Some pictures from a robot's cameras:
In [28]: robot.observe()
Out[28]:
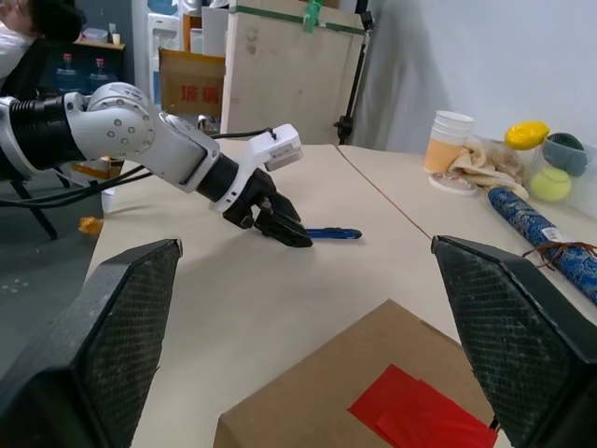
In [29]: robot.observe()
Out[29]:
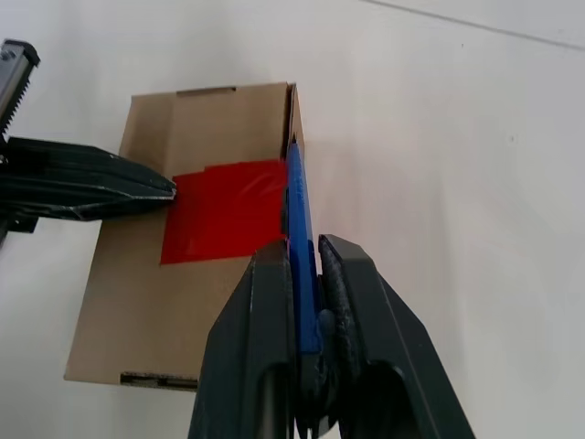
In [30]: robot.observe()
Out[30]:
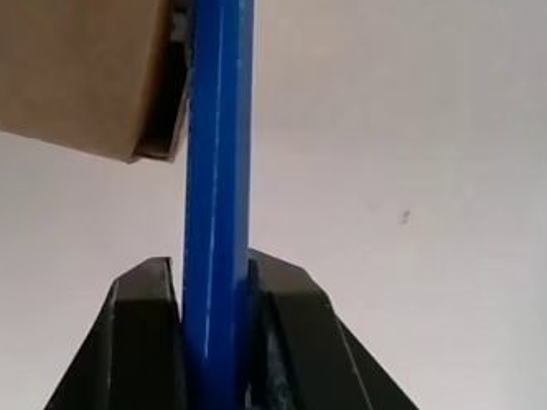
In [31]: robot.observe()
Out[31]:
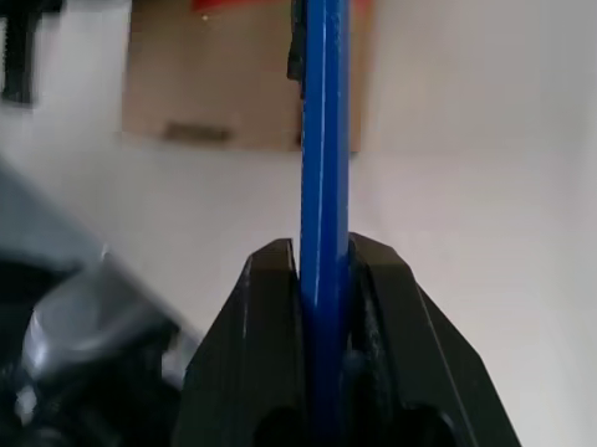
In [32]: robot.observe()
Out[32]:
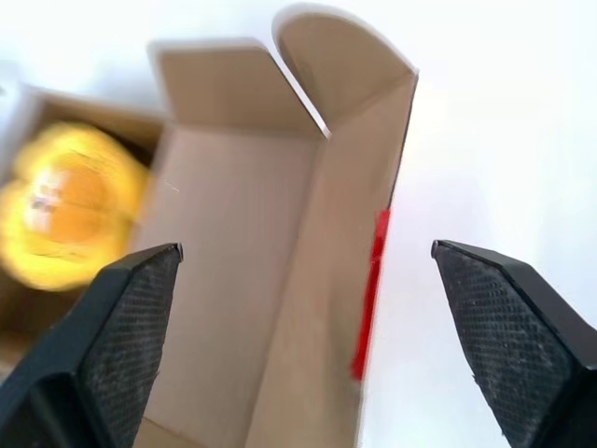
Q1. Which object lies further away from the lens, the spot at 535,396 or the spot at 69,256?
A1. The spot at 69,256

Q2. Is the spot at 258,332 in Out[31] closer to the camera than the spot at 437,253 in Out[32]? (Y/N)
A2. Y

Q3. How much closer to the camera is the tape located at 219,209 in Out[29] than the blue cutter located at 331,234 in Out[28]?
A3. 28 centimeters

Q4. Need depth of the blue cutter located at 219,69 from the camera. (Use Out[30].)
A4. 8 centimeters

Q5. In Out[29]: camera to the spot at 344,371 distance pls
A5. 6 centimeters

